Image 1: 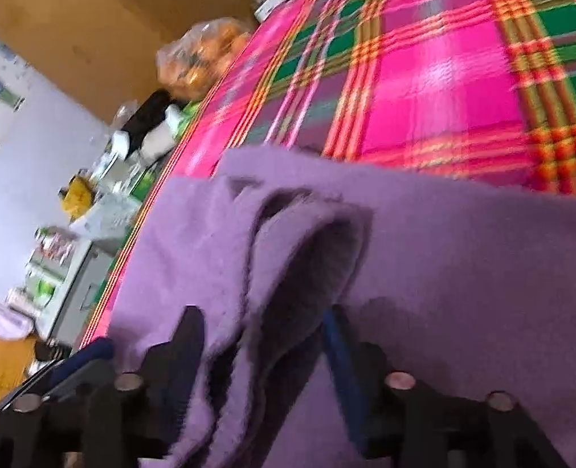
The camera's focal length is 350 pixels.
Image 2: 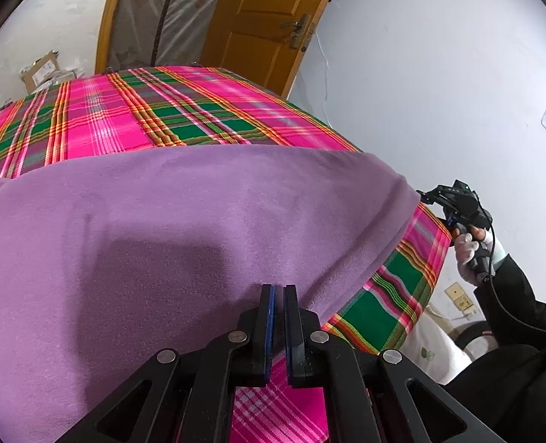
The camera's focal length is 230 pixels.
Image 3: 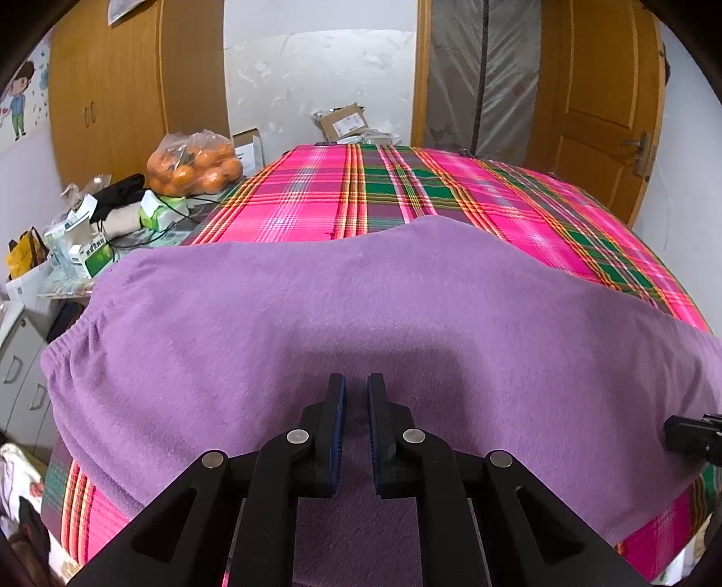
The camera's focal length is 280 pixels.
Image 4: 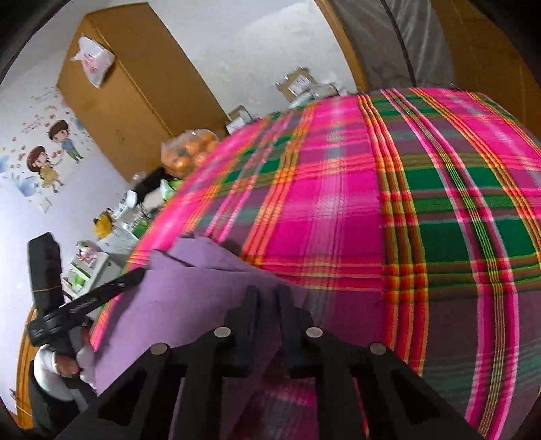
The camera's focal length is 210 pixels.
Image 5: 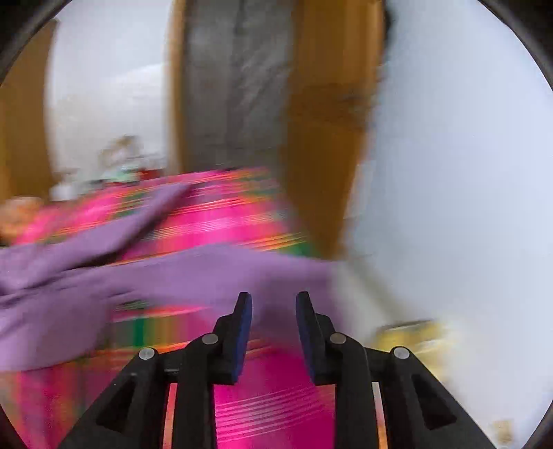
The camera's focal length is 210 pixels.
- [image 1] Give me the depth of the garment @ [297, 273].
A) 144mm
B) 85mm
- A
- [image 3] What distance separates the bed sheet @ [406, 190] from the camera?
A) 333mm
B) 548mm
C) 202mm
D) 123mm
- A
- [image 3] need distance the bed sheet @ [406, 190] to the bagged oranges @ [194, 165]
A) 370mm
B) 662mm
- B
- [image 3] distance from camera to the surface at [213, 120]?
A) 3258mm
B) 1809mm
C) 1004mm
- C
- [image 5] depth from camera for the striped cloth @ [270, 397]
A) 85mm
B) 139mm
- B
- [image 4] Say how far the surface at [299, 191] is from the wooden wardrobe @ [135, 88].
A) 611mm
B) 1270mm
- B
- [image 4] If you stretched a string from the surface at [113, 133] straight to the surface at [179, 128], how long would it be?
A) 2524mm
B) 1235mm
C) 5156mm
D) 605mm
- D
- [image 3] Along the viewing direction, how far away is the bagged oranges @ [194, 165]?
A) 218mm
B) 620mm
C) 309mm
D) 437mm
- B
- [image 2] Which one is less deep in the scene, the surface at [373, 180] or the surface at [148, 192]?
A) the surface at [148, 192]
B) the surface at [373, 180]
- A
